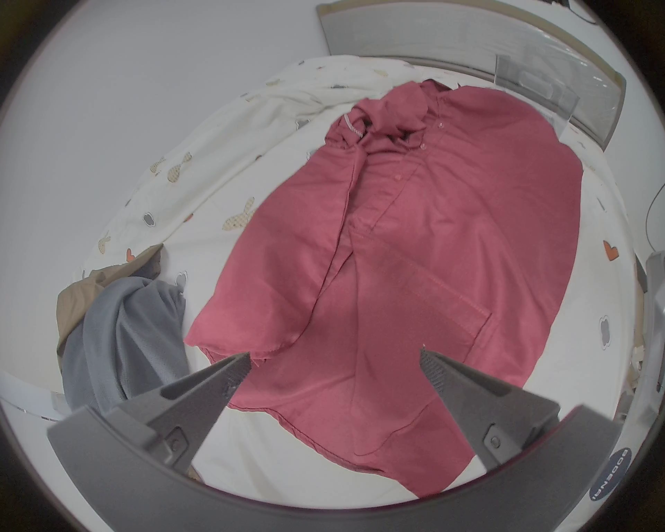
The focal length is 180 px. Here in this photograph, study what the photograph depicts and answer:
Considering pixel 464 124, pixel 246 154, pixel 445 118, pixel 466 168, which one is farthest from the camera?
pixel 246 154

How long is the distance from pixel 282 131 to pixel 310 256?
35.3cm

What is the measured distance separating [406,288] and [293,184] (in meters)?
0.178

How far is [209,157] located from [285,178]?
218 mm

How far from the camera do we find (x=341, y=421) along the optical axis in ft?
0.394

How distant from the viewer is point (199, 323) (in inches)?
5.54

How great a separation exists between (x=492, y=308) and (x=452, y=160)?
218mm

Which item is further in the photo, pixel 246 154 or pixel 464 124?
pixel 246 154

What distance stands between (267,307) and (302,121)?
435 mm

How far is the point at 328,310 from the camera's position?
6.70 inches

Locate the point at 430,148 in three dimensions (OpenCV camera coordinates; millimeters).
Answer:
(156, -189, 232)

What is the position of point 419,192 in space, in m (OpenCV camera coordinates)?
(0.106, -0.090, 0.196)

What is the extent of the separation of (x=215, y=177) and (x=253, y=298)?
349mm

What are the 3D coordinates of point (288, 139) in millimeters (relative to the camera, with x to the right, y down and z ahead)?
(-98, -287, 345)

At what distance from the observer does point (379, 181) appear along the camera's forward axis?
220mm

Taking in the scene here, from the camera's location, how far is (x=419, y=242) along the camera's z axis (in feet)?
0.551

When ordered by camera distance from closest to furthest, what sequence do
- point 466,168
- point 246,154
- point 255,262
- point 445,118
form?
1. point 255,262
2. point 466,168
3. point 445,118
4. point 246,154

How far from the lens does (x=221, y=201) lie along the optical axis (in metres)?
0.311

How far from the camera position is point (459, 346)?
112 millimetres

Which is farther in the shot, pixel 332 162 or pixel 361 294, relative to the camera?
pixel 332 162

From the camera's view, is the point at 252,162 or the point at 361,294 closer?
the point at 361,294

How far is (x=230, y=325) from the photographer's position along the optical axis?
135 millimetres

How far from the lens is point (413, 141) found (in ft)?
0.745
